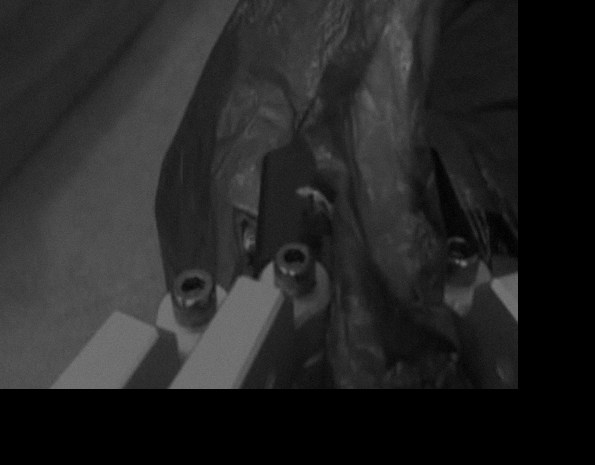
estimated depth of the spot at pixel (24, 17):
0.500 metres.
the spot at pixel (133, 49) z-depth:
0.767 metres.
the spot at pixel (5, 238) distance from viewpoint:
0.572 metres.
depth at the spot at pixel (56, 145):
0.652 metres.
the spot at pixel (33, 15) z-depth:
0.509 metres.
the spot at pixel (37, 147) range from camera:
0.651 metres.
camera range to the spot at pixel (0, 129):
0.577 metres.
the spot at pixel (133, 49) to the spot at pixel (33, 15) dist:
0.262 metres.
